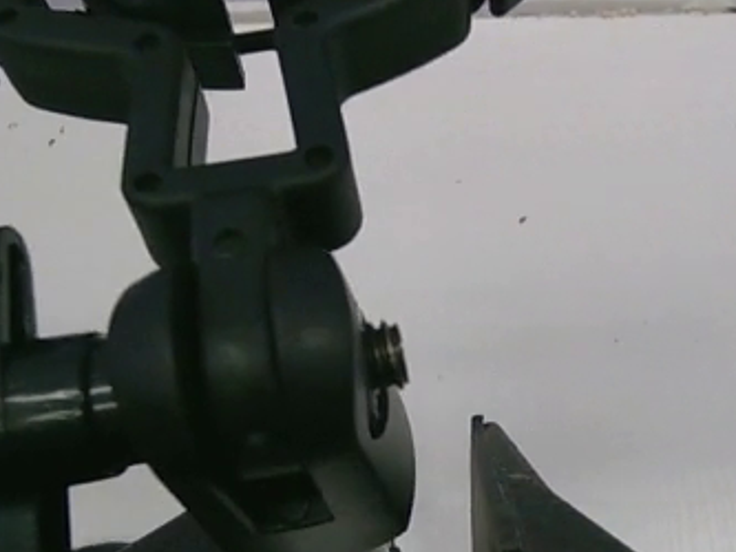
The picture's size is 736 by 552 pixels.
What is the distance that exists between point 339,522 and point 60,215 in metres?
0.380

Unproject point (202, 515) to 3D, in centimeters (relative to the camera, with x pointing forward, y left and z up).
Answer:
(8.7, 1.7, -2.4)

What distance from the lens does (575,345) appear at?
38.7 cm

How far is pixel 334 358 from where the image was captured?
0.080 meters

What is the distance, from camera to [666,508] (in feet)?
1.153

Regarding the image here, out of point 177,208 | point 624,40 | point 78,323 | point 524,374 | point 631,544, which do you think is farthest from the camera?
point 624,40

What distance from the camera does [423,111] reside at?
449mm

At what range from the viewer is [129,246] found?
0.429m

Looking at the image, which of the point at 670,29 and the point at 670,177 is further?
the point at 670,29

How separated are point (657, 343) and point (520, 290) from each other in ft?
0.220

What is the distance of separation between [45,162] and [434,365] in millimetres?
226

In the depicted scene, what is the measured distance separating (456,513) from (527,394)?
62 millimetres

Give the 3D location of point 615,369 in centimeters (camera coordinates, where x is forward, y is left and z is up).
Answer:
(38.0, -11.1, -4.2)

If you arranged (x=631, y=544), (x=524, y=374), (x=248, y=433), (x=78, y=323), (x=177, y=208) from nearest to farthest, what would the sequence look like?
(x=248, y=433), (x=177, y=208), (x=631, y=544), (x=524, y=374), (x=78, y=323)

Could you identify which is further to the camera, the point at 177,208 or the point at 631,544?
the point at 631,544

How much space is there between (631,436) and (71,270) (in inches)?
10.71

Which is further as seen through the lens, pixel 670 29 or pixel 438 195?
pixel 670 29

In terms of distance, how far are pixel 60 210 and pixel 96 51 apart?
0.337 meters

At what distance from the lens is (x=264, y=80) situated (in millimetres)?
465

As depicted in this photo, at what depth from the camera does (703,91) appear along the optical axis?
0.441m

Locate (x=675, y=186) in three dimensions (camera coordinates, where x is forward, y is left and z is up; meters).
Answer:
(0.418, -0.151, 0.044)

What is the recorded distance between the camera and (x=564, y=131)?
0.437m

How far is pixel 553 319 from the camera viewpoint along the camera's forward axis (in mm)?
393
